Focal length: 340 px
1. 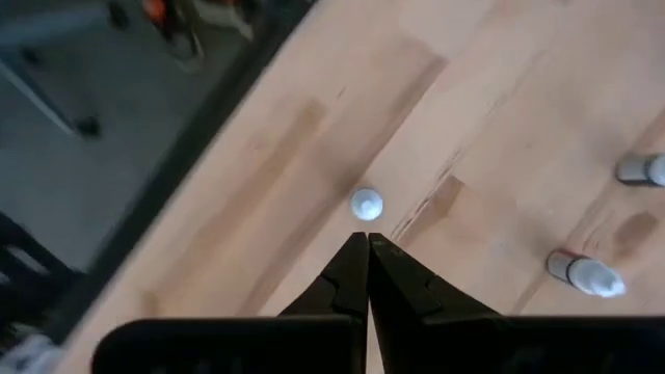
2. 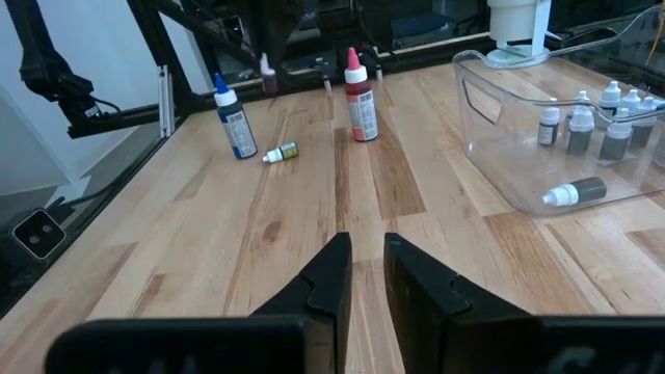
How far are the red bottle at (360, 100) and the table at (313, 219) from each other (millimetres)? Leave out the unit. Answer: 181
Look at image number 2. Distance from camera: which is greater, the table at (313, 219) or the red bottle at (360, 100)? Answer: red bottle
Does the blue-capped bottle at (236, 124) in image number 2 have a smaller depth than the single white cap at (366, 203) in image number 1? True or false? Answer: false
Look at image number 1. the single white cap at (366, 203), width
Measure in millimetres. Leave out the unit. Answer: 19
